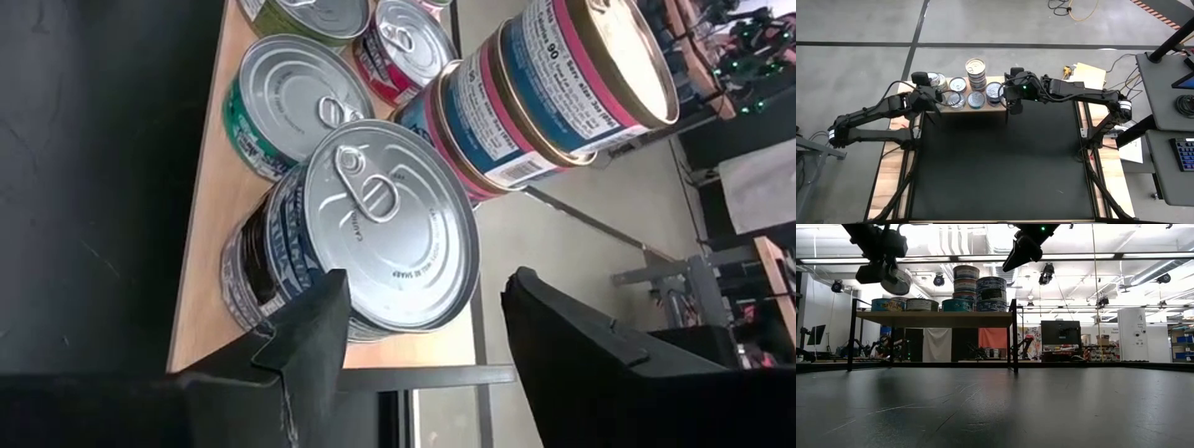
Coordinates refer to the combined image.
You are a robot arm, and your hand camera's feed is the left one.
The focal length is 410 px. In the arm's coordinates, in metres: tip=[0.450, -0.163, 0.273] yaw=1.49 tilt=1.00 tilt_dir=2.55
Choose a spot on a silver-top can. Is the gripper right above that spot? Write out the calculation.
Silver-top can: pixel (392, 230)
Going straight down, the gripper lands at: (366, 313)
Gap right in the picture ~ 0.010 m
Gap up in the picture ~ 0.033 m
Picture right, in the arm's axes = (cos(yaw), sin(yaw)) = (cos(1.49), sin(1.49)) = (0.081, 0.997)
Picture up, in the arm's axes = (-sin(yaw), cos(yaw)) = (-0.997, 0.081)
Move = gap right * picture right + gap up * picture up = 0.010 * (0.081, 0.997) + 0.033 * (-0.997, 0.081) = (-0.032, 0.013) m
New position = tip + move = (0.450, -0.163) + (-0.032, 0.013) = (0.418, -0.150) m
Distance to move = sqrt((-0.032)**2 + 0.013**2) = 0.035 m
Lined up (within 0.02 m)? 0.035 >= 0.02, so no
